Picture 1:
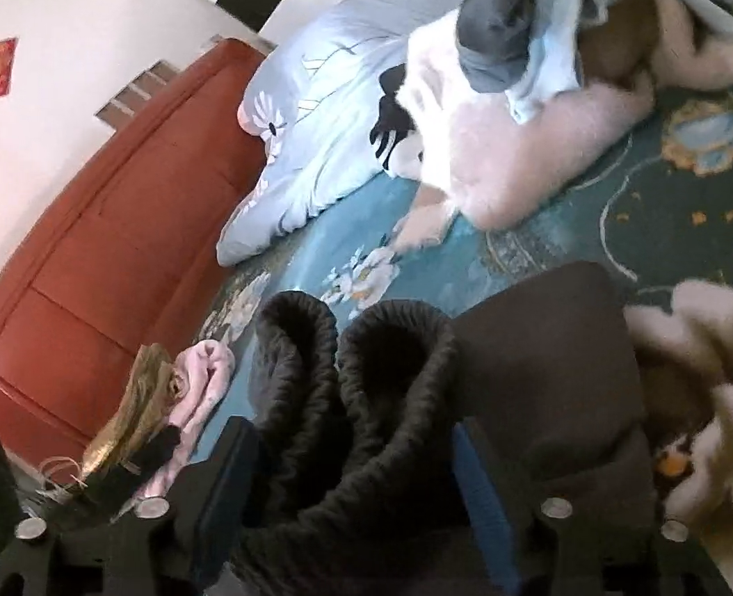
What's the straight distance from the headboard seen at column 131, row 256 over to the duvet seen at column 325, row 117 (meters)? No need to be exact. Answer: Just about 0.69 metres.
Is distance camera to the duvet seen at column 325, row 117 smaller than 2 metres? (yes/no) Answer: Yes
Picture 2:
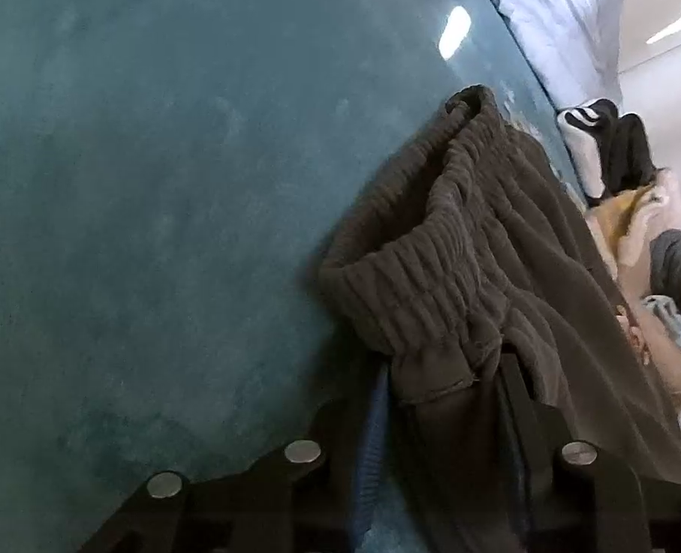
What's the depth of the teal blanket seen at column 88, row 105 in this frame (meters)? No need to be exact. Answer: It's 0.10 metres away.
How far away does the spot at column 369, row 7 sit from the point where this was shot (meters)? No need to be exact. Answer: 0.26 metres or so.
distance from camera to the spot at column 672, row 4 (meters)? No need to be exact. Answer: Close to 1.23 metres.
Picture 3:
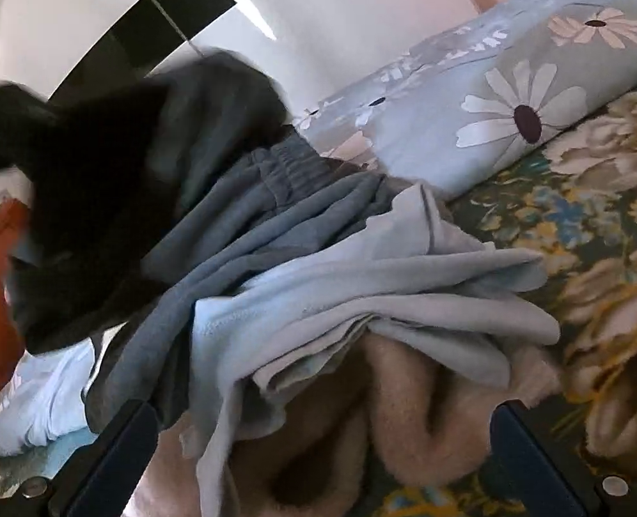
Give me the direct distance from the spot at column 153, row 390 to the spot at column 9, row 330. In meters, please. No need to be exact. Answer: That's roughly 1.36 metres.
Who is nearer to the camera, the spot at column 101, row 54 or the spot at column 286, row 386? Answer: The spot at column 286, row 386 is the nearer one.
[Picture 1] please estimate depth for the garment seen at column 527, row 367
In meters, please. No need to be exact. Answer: Around 0.17 metres.
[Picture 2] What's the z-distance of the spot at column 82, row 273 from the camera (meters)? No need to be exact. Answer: Somewhere near 0.10 metres.
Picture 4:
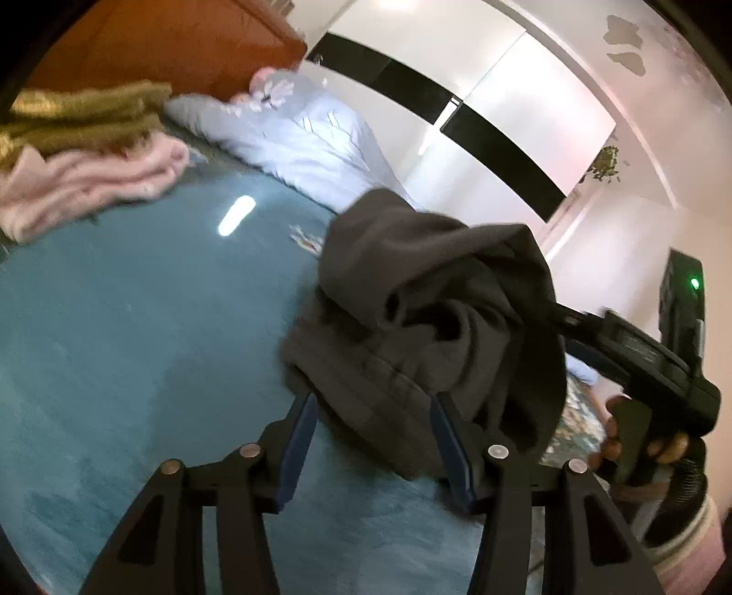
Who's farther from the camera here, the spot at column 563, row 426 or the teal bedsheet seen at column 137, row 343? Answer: The spot at column 563, row 426 is farther.
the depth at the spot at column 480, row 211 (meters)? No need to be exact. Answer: The depth is 1.80 metres.
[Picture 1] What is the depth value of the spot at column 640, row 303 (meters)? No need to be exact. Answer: It's 0.18 metres away.
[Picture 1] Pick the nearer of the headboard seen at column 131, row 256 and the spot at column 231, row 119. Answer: Pretty sure it's the headboard seen at column 131, row 256.
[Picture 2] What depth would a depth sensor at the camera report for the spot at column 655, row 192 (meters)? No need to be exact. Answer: 0.52 metres or so.
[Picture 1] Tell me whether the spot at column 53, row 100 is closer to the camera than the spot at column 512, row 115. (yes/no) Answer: No
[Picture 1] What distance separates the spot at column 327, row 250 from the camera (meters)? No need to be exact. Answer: 0.69 metres, roughly.
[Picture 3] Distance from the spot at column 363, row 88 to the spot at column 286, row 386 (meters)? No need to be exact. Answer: I'd say 0.96 metres.
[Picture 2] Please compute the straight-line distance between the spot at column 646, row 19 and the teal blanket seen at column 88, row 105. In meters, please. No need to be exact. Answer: About 2.01 metres apart.
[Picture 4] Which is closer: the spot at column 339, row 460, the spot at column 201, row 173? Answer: The spot at column 339, row 460 is nearer the lens.
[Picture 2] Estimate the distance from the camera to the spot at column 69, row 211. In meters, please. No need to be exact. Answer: 0.10 metres from the camera.
